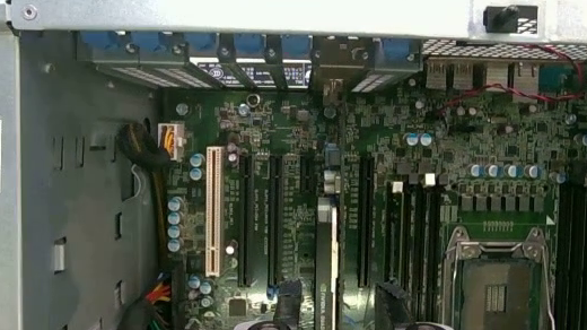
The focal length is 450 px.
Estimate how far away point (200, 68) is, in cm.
21.7
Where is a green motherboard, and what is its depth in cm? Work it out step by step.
Pixel: (431, 185)
Edges: (170, 254), (555, 240)
Size in pixels = √((555 - 170)² + (254 - 240)²) = 385 px
Physical size ≈ 27.1 cm
Depth = focal length × physical size / size in pixels = 450 × 27.1 / 385 = 31.7 cm
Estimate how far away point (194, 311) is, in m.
0.30
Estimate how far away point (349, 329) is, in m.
0.31
